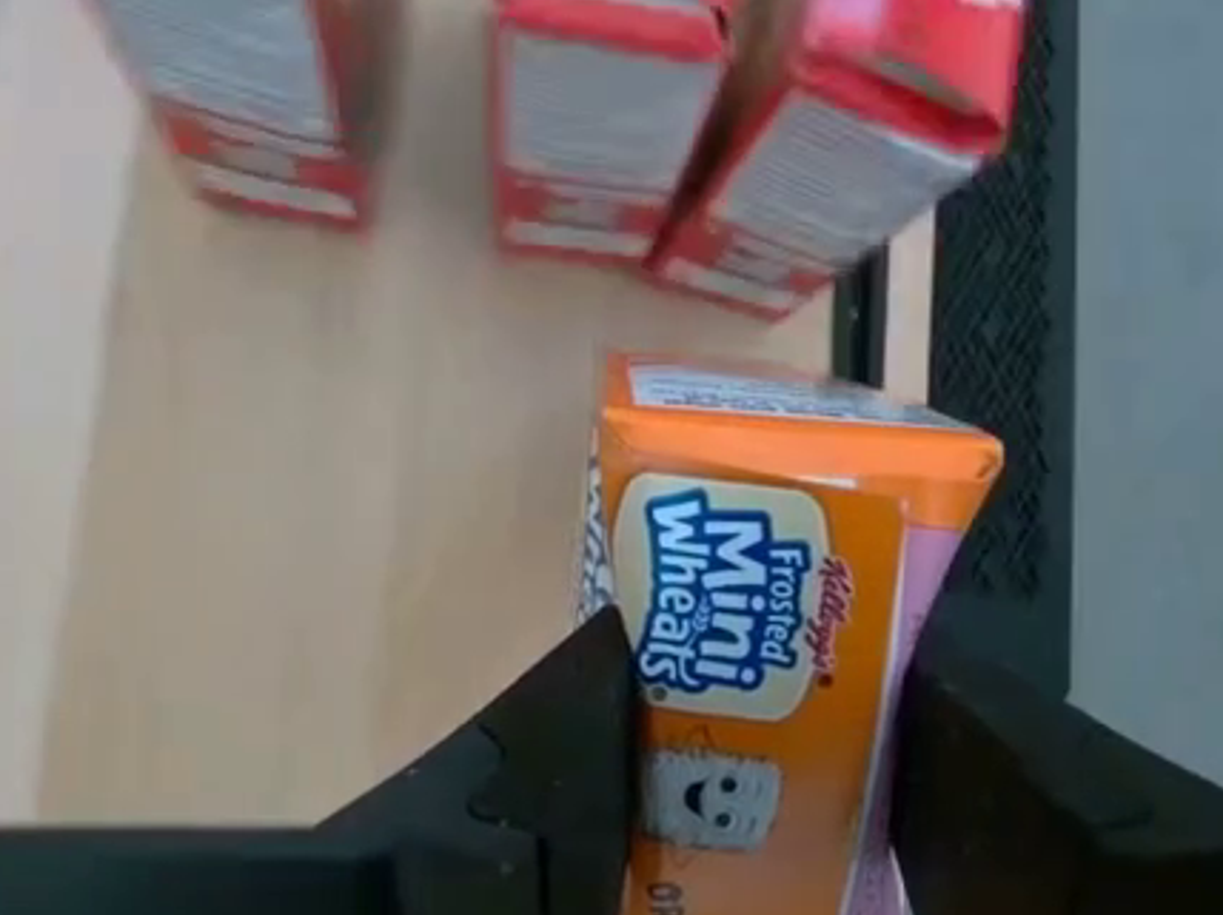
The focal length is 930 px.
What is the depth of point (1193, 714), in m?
1.38
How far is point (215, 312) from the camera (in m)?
0.24
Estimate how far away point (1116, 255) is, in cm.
143.3
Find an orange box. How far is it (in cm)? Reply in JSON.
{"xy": [788, 488], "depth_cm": 8.6}
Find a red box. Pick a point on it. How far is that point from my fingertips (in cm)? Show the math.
Where the fingertips would meet: at (748, 647), depth ≈ 10.9 cm
Red box: at (611, 41), depth ≈ 15.2 cm
Ahead = object depth - fingertip depth = 15.2 - 10.9 = 4.3 cm
Right of the fingertips ≈ -1.8 cm
Down from the fingertips ≈ -9.2 cm
Straight-line distance = √(ahead² + right² + down²) = √(4.3² + (-1.8)² + (-9.2)²) = 10.3 cm
